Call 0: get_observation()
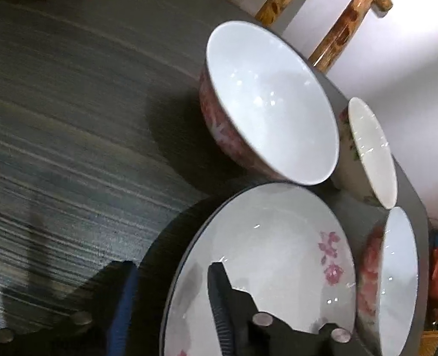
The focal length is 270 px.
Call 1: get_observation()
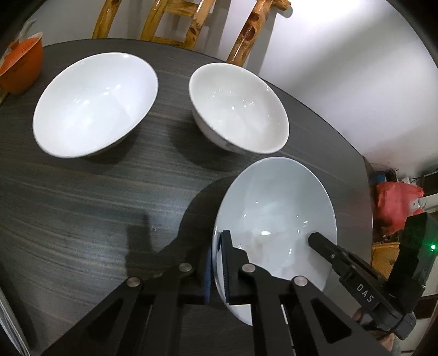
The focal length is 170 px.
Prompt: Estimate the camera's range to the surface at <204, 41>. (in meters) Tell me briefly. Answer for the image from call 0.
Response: Roughly 0.204 meters.

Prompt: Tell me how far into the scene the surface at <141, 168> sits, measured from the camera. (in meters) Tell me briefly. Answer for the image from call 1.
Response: Estimated at 0.144 meters.

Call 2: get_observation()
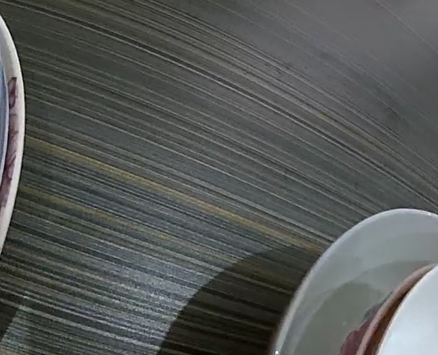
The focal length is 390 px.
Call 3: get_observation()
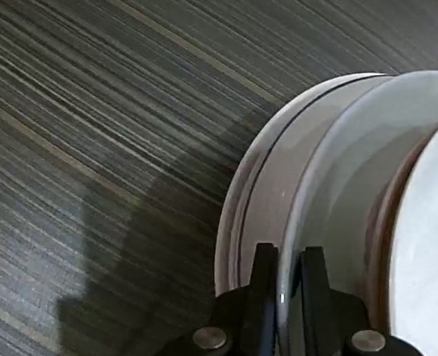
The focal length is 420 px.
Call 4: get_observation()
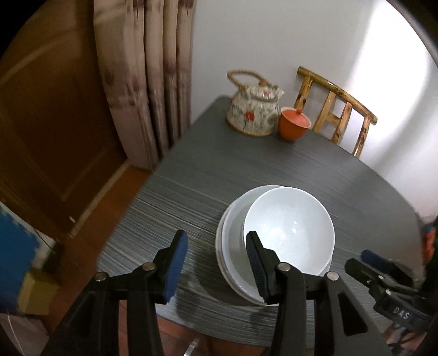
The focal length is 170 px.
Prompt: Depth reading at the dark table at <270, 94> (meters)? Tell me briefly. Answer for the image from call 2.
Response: Approximately 0.199 meters.

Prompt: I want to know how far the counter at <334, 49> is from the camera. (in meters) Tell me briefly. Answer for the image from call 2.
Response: I'd estimate 0.237 meters.

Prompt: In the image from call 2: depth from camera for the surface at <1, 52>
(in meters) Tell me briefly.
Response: It's 0.112 meters away.

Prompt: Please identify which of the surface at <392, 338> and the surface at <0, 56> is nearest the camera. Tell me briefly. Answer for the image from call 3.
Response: It looks like the surface at <392, 338> is nearer.

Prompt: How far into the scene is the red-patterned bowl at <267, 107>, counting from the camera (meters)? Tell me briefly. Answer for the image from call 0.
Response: Looks like 0.193 meters.

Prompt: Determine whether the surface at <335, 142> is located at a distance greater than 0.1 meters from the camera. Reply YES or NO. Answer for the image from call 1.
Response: YES

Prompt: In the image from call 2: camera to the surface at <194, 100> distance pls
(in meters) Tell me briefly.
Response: 0.179 meters or so.

